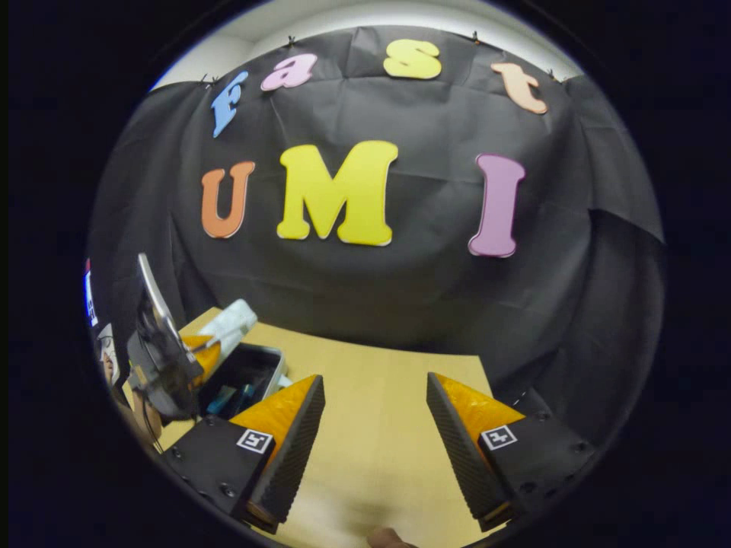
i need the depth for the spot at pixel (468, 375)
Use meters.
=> I'd say 0.610 meters.
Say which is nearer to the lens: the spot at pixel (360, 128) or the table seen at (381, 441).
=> It looks like the table seen at (381, 441) is nearer.
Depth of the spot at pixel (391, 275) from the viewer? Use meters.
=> About 0.665 meters from the camera.
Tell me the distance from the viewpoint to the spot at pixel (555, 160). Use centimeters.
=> About 47.5 centimeters from the camera.
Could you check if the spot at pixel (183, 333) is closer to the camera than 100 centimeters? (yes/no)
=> yes
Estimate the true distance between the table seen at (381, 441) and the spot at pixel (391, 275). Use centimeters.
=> Straight line: 48.9 centimeters.
